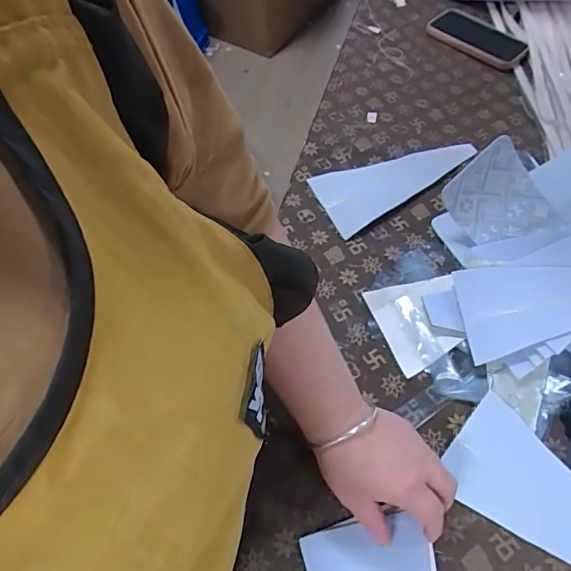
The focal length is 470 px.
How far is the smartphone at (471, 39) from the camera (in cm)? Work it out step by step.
Edge pixels: (433, 18), (520, 61)
Physical span parallel to the image plane ~ 16.3 cm
Span in the image = sqrt((520 - 433)**2 + (61 - 18)**2) = 97 px
Depth = focal length * physical span / span in the image = 470 * 16.3 / 97 = 79.0 cm
